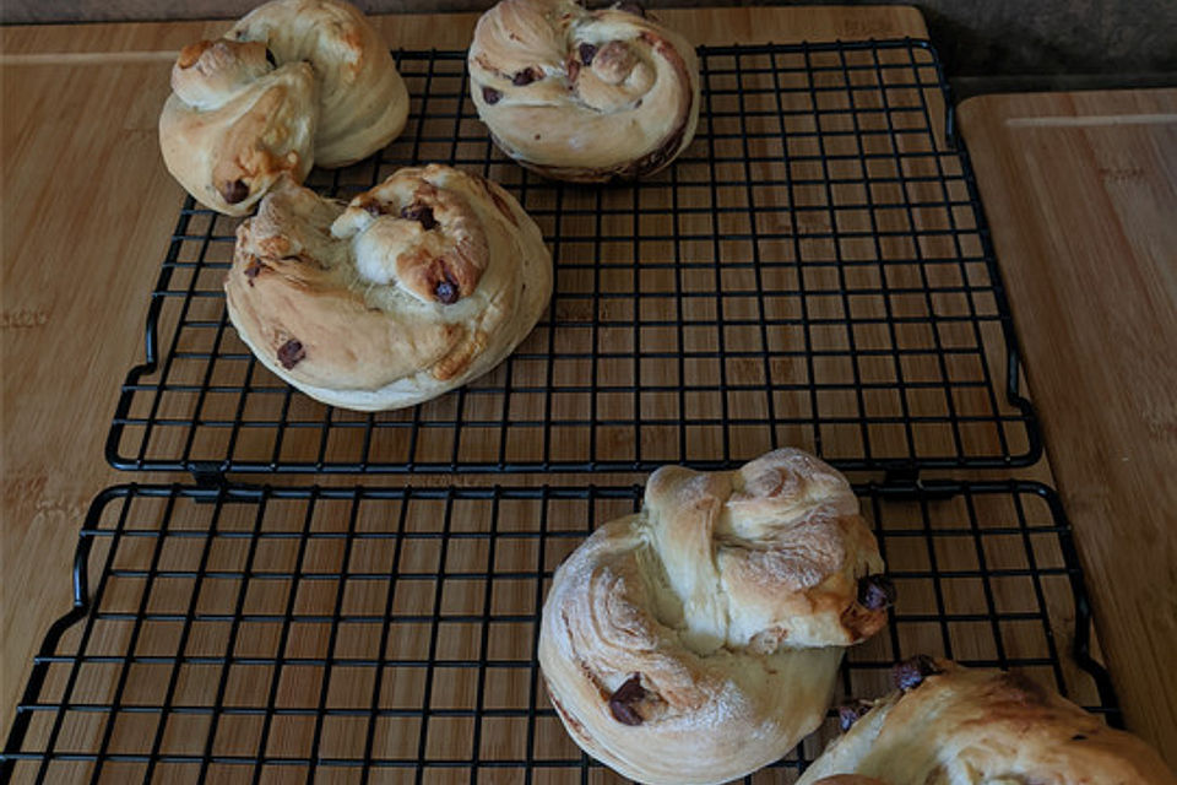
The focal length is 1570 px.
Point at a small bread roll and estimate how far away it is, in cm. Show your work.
Position in the image: (389, 287)
Edges: (229, 307), (551, 265)
Apparent size = sqrt((551 - 229)^2 + (307 - 265)^2) = 325 px
Real size: about 12.7 cm
Distance from the camera = focal length * real size / apparent size = 1570 * 12.7 / 325 = 61.4 cm
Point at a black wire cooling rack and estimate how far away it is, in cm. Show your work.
Position in the image: (658, 297)
Edges: (121, 393), (990, 245)
Apparent size = sqrt((990 - 121)^2 + (393 - 245)^2) = 882 px
Real size: about 37.5 cm
Distance from the camera = focal length * real size / apparent size = 1570 * 37.5 / 882 = 66.8 cm
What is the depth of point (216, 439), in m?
0.644
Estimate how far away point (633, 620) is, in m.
0.533
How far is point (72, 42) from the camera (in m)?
0.792
